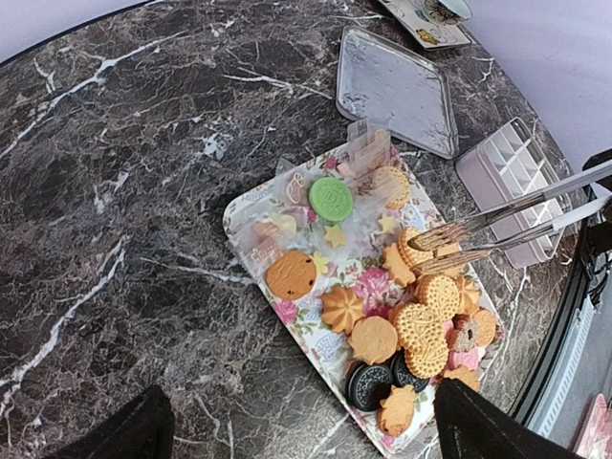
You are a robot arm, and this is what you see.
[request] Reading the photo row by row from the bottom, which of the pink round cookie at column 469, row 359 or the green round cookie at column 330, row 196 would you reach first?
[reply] the pink round cookie
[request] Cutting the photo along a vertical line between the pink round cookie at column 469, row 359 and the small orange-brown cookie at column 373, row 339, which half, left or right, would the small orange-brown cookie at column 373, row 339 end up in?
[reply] left
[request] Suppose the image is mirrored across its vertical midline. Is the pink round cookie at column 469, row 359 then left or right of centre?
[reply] left
